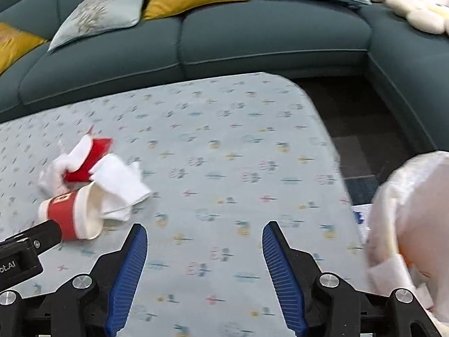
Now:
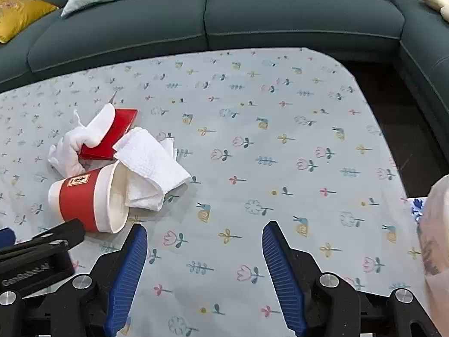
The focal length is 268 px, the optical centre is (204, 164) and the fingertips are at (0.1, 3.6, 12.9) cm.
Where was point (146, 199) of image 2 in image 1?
[116, 212]
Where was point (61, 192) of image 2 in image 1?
[48, 209]
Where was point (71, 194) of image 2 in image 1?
[56, 209]
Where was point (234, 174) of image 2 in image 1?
[187, 188]
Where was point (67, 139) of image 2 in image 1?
[53, 165]
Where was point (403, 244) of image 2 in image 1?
[341, 240]
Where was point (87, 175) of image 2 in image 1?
[69, 193]
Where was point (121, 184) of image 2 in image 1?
[97, 200]
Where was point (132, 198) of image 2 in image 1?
[105, 211]
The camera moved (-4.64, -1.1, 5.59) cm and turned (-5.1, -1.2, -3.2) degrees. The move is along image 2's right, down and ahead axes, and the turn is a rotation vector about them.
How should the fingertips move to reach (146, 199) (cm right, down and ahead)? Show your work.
Same point in image 1: (116, 212)
Lens distortion: too large to triangulate
Estimated depth: about 26.5 cm
Right of the camera: about -5.9 cm
Down from the camera: about 3.6 cm
From the fingertips = (right, down, depth) - fingertips = (-5.9, 3.6, 26.5) - (0.1, 3.6, 12.9) = (-6.0, 0.0, 13.6) cm
Between the fingers? no
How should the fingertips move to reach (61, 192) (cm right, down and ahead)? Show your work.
Same point in image 1: (48, 209)
Lens distortion: too large to triangulate
Estimated depth: about 25.7 cm
Right of the camera: about -15.4 cm
Down from the camera: about 3.0 cm
From the fingertips = (right, down, depth) - fingertips = (-15.4, 3.0, 25.7) - (0.1, 3.6, 12.9) = (-15.5, -0.6, 12.8) cm
Between the fingers? no
